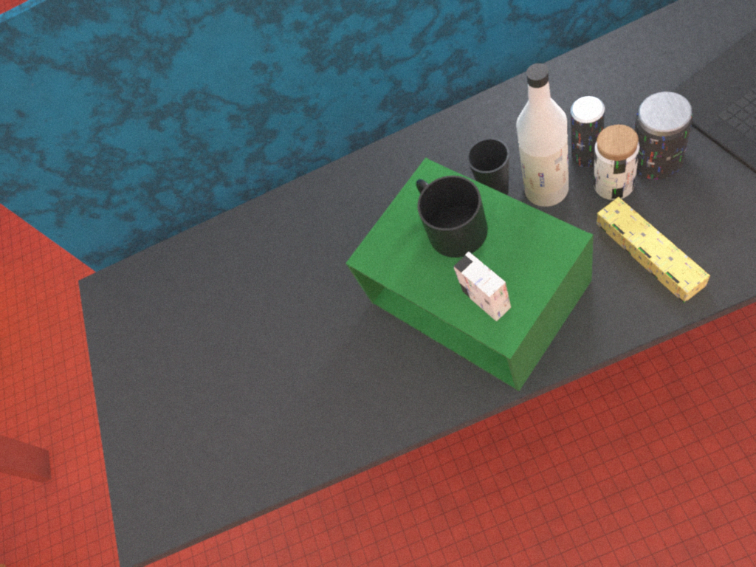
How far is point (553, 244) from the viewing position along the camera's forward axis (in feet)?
3.324

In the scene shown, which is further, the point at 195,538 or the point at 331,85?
the point at 331,85

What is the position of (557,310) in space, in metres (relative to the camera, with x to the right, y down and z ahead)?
(0.269, 0.041, 1.042)

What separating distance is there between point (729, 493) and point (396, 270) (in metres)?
1.260

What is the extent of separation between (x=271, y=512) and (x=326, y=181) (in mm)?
1147

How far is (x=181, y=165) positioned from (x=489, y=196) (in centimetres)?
63.5

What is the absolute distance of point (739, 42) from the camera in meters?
1.245

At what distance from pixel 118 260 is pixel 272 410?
1.941 feet

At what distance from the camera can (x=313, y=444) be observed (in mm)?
1141

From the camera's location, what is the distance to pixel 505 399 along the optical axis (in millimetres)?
1091

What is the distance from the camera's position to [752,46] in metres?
1.235

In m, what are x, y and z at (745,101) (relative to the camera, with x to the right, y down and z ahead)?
(0.631, -0.313, 1.191)

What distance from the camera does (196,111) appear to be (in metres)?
1.263

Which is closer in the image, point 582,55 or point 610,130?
point 610,130

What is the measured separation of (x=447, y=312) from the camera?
3.312 ft

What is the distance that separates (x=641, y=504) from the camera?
181.9 cm
